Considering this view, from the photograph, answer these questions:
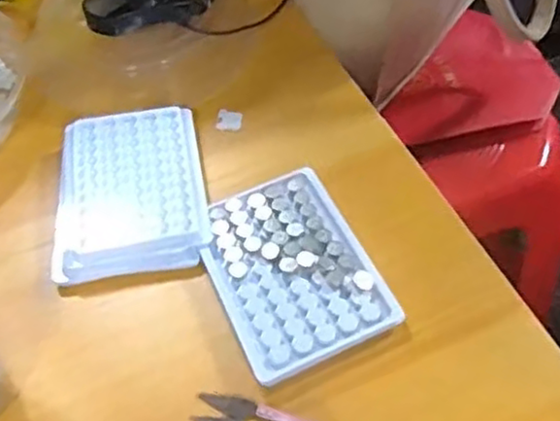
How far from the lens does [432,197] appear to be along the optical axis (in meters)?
0.508

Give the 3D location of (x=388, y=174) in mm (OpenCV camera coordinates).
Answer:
(82, -29, 523)

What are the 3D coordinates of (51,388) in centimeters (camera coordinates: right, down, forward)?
(-13.8, 10.6, 42.7)

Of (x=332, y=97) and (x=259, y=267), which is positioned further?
(x=332, y=97)

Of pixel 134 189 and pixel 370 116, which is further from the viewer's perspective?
pixel 370 116

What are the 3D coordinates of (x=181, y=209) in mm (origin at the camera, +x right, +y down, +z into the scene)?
(-67, -2, 472)

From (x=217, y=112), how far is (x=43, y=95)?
5.70 inches

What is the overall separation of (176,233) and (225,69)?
19.4 cm

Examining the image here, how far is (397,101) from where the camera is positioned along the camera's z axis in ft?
2.116

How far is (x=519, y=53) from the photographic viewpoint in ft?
2.223

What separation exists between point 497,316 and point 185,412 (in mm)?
200

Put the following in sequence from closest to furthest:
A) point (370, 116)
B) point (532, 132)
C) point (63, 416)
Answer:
point (63, 416) < point (370, 116) < point (532, 132)

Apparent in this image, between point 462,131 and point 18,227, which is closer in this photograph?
point 18,227

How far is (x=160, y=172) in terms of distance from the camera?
48.8 cm

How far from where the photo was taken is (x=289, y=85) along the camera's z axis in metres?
0.565

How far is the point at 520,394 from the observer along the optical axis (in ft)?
1.353

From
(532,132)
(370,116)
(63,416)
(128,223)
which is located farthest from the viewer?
(532,132)

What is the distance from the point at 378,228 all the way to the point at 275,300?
0.100 meters

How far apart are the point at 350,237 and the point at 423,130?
0.202m

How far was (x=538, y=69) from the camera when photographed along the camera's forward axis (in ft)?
2.162

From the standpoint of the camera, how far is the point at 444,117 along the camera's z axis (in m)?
0.632

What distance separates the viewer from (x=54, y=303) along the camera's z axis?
0.460m

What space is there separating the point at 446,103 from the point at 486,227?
0.390 ft
